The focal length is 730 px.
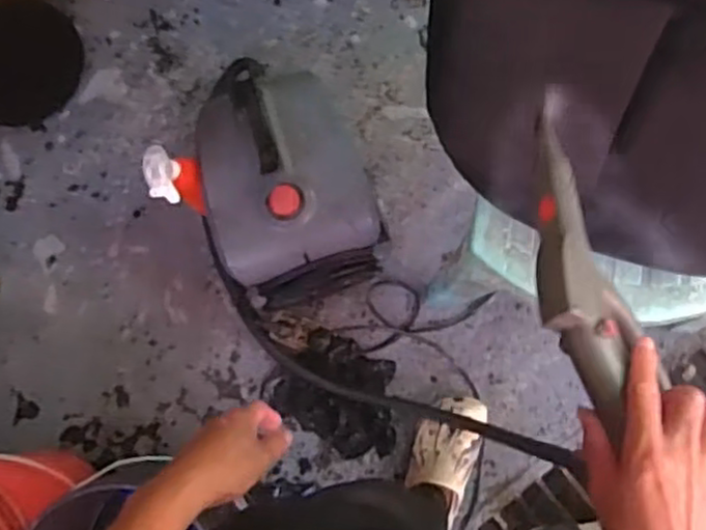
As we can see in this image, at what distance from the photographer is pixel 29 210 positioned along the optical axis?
5.282ft

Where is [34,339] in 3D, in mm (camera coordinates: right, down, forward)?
(-660, 154, 1632)

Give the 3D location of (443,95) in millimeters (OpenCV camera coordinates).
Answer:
(107, -199, 841)

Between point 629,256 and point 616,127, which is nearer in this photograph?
point 616,127

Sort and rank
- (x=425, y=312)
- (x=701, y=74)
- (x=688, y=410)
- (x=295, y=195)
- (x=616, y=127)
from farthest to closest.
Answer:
(x=425, y=312) > (x=295, y=195) > (x=616, y=127) > (x=701, y=74) > (x=688, y=410)

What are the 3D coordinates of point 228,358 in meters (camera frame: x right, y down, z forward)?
(-0.250, 0.190, 1.555)

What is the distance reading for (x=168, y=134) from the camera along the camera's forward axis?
61.70 inches

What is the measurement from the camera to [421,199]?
59.77 inches

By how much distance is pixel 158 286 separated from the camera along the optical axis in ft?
5.19

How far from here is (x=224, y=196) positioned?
129.6 cm

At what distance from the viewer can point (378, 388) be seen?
1489 millimetres

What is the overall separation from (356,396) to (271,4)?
2.777ft

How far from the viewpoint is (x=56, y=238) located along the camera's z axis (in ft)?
5.31

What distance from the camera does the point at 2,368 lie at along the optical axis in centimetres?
162.5

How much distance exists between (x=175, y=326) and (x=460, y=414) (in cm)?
61.6

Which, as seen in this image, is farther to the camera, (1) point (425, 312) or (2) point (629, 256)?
(1) point (425, 312)

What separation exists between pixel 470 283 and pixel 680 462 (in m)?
0.64

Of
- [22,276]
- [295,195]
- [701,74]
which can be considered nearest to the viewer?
[701,74]

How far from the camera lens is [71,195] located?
5.266 ft

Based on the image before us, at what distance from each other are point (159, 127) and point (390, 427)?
2.571ft

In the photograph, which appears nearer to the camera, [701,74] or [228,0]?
[701,74]

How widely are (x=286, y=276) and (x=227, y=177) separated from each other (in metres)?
0.21

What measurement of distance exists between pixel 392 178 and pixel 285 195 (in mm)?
318
